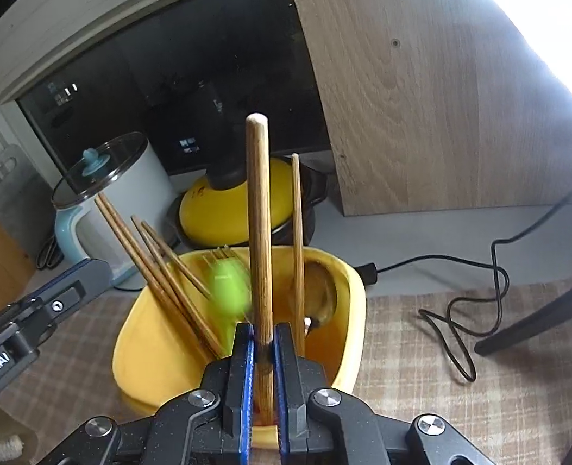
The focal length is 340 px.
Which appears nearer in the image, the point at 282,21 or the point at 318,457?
the point at 318,457

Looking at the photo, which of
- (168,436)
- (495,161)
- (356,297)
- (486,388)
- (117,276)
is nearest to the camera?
(168,436)

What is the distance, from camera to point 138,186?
0.399m

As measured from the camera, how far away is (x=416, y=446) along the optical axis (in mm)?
61

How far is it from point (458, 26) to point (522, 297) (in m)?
0.273

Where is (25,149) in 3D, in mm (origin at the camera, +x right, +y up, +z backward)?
(-542, 183, -531)

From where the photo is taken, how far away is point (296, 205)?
0.191 m

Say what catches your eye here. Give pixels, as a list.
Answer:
- chopstick (258,223)

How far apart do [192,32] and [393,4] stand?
0.914 ft

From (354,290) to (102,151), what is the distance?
449 millimetres

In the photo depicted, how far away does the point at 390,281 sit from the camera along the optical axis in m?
0.332

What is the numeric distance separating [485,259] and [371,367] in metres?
0.173

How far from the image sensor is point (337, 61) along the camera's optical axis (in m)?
0.306

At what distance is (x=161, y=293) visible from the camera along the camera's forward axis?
212mm

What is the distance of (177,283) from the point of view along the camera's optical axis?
0.217 meters

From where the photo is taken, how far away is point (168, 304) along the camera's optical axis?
0.214 metres

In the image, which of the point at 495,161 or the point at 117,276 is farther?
the point at 117,276

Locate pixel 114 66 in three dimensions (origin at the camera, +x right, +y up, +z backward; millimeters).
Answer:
(-271, 273, -441)
